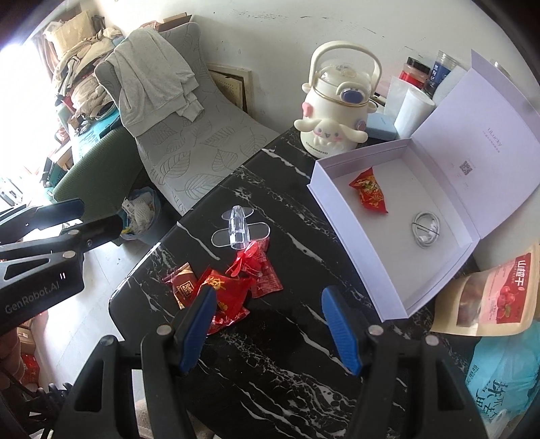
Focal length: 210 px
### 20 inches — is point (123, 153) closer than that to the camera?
No.

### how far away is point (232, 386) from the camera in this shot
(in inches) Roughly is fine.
8

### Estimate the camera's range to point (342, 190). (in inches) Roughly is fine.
11

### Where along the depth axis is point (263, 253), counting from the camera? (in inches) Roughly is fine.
10

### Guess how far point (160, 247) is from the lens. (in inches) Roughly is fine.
10

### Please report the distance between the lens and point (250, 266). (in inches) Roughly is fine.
9

